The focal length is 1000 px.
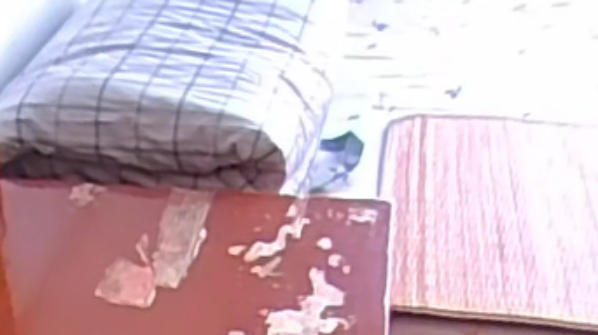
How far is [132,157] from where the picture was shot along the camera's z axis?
1.210 m

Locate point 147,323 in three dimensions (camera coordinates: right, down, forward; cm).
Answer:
(-14.3, 14.9, 94.0)

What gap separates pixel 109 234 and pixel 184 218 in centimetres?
8.4

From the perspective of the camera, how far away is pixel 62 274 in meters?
1.041

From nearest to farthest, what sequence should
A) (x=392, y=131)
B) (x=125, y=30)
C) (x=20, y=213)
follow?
1. (x=20, y=213)
2. (x=125, y=30)
3. (x=392, y=131)

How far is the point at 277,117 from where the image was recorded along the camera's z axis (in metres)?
1.208

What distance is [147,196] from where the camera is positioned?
1179 millimetres

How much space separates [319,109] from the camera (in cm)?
136.4

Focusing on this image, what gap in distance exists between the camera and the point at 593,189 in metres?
1.449

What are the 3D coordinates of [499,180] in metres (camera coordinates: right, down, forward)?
(0.276, 0.020, 1.461)

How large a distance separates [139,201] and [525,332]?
480mm

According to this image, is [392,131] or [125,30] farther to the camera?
[392,131]

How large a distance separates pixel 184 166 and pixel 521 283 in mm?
440

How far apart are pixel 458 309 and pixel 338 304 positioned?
326mm

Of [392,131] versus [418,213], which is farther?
[392,131]

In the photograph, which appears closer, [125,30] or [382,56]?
[125,30]

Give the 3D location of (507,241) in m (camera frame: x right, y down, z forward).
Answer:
(0.267, 0.097, 1.348)

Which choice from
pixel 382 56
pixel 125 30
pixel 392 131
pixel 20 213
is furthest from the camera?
pixel 382 56

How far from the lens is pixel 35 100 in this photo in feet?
4.065

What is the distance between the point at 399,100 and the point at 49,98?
0.673 m

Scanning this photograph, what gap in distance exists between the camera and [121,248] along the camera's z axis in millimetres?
1068

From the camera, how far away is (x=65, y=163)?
1232 millimetres

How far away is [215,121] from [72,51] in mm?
268
